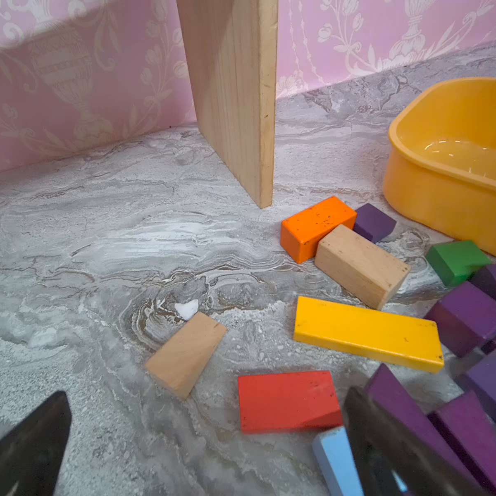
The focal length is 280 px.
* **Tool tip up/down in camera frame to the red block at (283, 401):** down
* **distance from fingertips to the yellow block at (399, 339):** 15.7 cm
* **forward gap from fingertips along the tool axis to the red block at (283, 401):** 5.0 cm
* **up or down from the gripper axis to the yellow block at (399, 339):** down
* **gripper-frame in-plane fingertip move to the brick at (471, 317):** 16.6 cm right / 3.0 cm down
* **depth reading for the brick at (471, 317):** 17.5 cm
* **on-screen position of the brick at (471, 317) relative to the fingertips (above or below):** above
